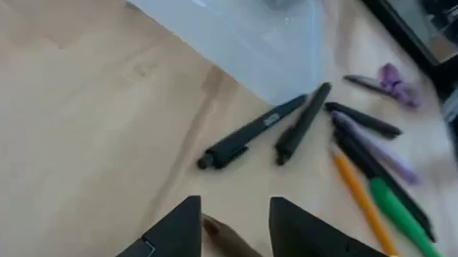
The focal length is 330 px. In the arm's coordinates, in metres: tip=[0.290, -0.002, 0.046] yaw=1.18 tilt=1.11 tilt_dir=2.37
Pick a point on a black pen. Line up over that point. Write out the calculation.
Black pen: pixel (225, 151)
Going straight down, the gripper lands at: (167, 249)
Offset right in the image ≈ 0.025 m
Offset up in the image ≈ 0.055 m
Image right, in the arm's axes = (cos(yaw), sin(yaw)) = (cos(1.18), sin(1.18)) = (0.381, 0.925)
Image up, in the arm's axes = (-sin(yaw), cos(yaw)) = (-0.925, 0.381)
Move = offset right × image right + offset up × image up = 0.025 × (0.381, 0.925) + 0.055 × (-0.925, 0.381) = (-0.041, 0.044) m
Goal = tip + move = (0.290, -0.002) + (-0.041, 0.044) = (0.249, 0.042) m
Distance to move = √((-0.041)² + 0.044²) = 0.060 m
Lined up before moving (within 0.02 m)? 0.060 ≥ 0.02, so no
